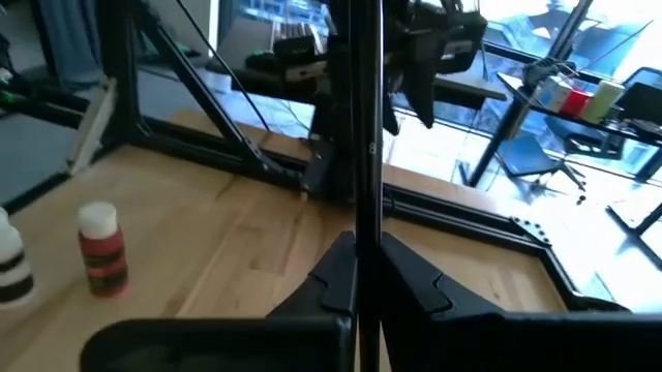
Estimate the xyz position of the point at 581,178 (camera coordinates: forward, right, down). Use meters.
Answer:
(3.089, 2.272, -0.069)

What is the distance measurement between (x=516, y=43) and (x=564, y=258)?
10.314 feet

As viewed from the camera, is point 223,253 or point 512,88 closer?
point 223,253

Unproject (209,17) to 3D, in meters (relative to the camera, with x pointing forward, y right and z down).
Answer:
(2.996, -1.156, -1.522)

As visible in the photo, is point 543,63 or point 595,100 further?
point 543,63

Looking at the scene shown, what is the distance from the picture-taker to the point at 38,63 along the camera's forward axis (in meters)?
2.30

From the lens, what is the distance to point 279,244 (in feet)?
1.47

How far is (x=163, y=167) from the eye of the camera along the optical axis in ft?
1.70

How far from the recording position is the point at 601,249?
2272 millimetres

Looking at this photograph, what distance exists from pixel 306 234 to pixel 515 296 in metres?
0.31

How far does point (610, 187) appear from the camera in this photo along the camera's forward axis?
3250 mm

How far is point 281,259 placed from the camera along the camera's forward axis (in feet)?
1.40

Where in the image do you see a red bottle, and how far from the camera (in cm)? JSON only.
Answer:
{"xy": [103, 248], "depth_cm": 29.5}

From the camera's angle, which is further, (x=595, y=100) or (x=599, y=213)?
(x=599, y=213)

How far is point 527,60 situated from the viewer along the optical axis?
3.04 m

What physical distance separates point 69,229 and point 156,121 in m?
0.25

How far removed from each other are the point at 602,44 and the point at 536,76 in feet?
4.74

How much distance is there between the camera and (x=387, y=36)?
0.917 ft

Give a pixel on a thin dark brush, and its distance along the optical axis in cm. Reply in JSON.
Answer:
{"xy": [364, 155], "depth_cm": 8.4}
